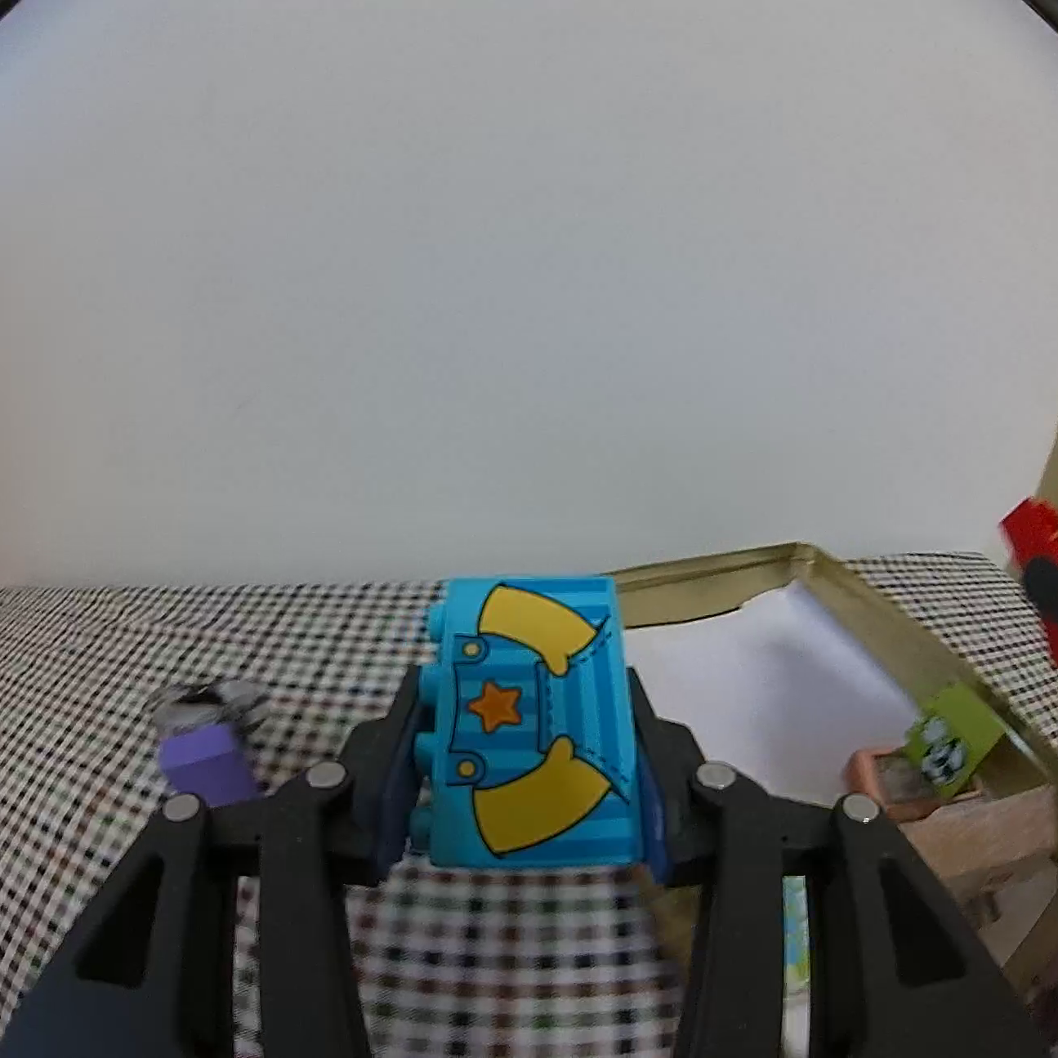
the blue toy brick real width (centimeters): 4
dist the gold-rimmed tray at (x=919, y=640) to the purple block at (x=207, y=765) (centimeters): 36
